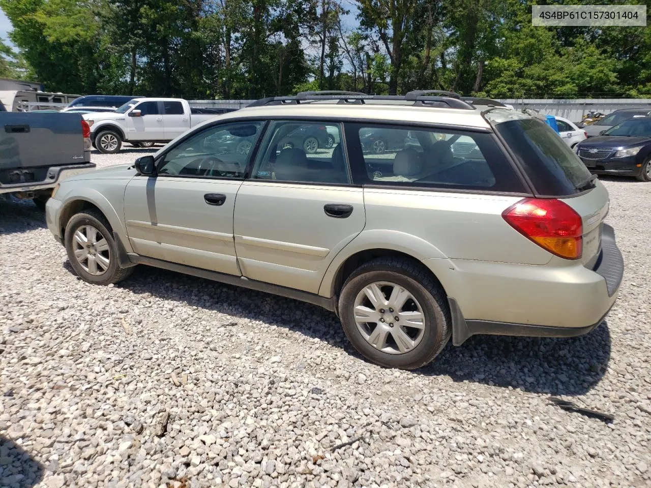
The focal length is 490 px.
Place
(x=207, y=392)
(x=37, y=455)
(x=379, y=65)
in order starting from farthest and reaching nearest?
(x=379, y=65) → (x=207, y=392) → (x=37, y=455)

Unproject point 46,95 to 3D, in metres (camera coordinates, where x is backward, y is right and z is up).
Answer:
(-18.67, -10.62, 5.66)

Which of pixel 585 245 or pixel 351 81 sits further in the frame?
pixel 351 81

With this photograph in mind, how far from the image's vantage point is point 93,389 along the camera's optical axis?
3.06 metres

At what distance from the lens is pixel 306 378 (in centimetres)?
326

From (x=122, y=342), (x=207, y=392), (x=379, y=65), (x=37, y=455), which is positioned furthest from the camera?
(x=379, y=65)

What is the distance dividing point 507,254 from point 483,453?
1101mm

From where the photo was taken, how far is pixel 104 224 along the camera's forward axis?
458cm

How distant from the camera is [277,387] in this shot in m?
3.15

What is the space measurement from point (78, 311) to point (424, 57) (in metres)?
29.4

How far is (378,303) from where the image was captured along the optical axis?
3289 millimetres

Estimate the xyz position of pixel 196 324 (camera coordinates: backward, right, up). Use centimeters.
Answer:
(-400, -106, -65)

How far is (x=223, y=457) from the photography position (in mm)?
2547

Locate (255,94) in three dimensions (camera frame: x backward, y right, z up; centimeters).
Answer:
(-3325, -477, 1015)

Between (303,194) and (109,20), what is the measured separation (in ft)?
125

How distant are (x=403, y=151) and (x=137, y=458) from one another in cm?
242

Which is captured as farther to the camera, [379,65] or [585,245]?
[379,65]

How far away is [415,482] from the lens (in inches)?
95.0

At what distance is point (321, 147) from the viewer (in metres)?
3.60

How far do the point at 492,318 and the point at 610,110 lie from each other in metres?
26.7

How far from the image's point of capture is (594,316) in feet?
9.50

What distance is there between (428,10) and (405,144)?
96.5 feet
